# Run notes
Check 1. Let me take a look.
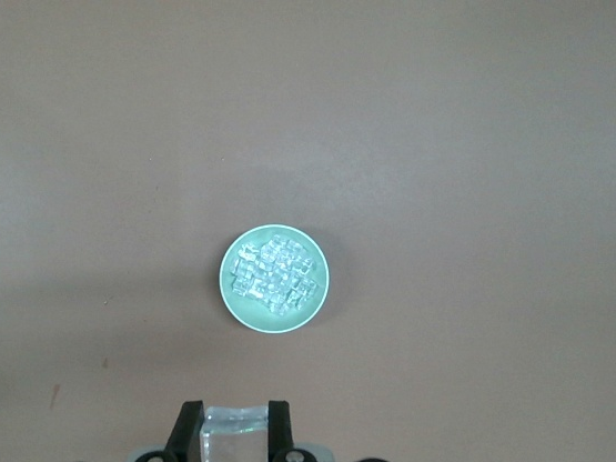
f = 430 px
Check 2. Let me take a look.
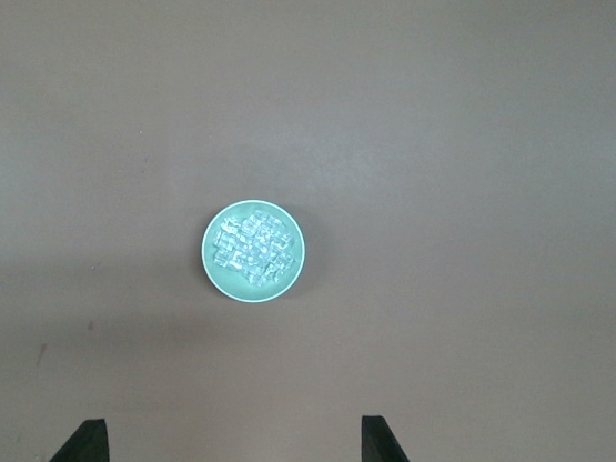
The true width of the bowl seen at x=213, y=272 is 0.137 m.
